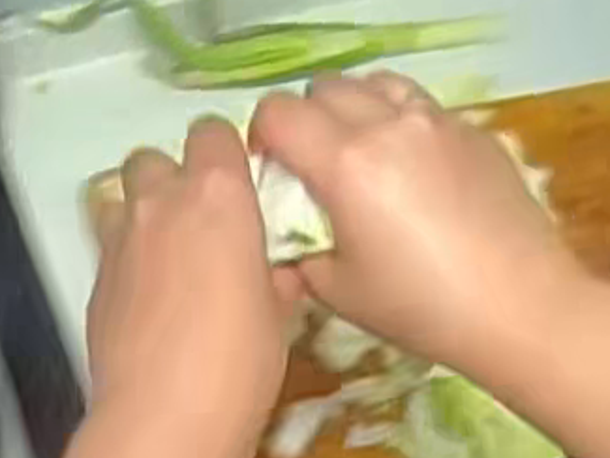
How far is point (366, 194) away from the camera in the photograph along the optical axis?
0.36 m

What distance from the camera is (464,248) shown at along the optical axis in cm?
35.3

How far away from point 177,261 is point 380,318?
70 mm

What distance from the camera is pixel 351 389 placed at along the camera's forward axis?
0.72 metres

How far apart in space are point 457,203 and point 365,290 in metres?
0.04

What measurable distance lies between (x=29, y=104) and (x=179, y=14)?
0.14 meters

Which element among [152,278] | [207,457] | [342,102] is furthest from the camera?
[342,102]

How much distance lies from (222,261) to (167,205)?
0.03m

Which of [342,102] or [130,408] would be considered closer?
[130,408]

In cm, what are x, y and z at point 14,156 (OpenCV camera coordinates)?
(-22.4, -5.6, 87.5)

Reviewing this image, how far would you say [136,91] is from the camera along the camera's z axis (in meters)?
0.91

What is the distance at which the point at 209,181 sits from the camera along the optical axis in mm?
360

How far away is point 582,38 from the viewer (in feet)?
3.40

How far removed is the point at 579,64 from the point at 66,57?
45.5 centimetres

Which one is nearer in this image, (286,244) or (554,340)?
(554,340)

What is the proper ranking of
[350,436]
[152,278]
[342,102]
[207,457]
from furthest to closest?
[350,436]
[342,102]
[152,278]
[207,457]

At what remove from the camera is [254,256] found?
14.00 inches

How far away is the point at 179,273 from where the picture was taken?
0.34m

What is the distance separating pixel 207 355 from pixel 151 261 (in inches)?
1.53

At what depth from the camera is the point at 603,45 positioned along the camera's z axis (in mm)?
1046

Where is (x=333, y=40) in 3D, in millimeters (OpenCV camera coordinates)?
(22, -154, 952)

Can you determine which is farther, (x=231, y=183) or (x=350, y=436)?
(x=350, y=436)

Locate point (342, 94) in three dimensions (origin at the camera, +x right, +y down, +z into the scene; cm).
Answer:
(1.2, -4.4, 38.6)
